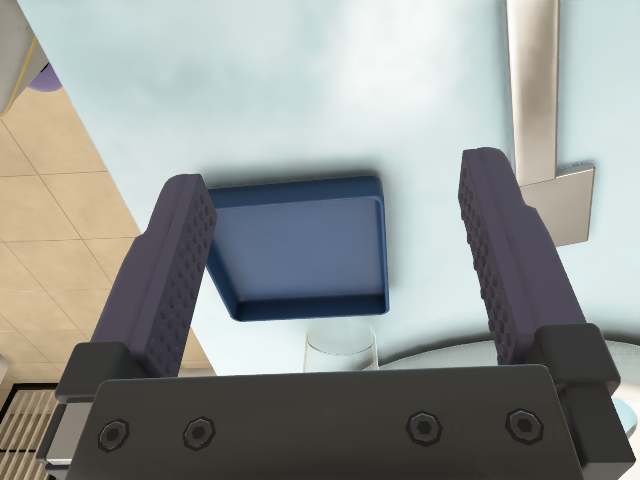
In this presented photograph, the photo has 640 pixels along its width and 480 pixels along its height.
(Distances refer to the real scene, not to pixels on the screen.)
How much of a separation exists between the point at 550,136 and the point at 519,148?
0.017 m

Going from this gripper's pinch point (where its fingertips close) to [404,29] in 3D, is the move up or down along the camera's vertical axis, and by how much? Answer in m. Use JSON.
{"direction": "up", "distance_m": 0.088}

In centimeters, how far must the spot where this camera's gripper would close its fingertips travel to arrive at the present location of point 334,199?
15.6

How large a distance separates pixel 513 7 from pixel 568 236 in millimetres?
175

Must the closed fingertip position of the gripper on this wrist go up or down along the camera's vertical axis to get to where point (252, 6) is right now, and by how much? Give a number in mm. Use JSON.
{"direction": "up", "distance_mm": 97}

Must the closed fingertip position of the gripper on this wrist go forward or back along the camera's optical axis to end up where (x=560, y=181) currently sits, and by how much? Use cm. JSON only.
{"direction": "forward", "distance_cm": 16.1}

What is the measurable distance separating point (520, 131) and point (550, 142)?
0.066 feet

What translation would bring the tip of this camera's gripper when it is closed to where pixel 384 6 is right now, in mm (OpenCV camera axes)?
(28, -96, 94)

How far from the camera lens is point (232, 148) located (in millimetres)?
287

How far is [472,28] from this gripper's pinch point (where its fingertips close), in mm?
151

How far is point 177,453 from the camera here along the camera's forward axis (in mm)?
65

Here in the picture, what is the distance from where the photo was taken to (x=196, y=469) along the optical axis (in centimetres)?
6.3

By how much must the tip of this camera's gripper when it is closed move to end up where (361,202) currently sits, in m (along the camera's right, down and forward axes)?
(0.025, -0.010, 0.183)

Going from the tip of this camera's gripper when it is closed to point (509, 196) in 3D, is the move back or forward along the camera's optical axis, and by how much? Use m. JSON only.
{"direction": "back", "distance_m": 0.025}

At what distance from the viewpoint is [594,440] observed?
6.9 cm

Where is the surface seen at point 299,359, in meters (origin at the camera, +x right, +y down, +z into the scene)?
(-0.021, 0.122, 0.478)

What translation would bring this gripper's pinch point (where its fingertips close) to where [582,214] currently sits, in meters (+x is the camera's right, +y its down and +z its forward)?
(0.170, -0.002, 0.181)

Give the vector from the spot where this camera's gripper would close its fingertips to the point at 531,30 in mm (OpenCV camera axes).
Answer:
(96, -83, 90)

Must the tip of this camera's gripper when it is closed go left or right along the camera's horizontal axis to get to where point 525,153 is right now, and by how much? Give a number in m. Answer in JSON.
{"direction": "right", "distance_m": 0.115}

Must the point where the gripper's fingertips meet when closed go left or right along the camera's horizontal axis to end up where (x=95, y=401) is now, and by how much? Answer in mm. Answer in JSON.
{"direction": "left", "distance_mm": 38}
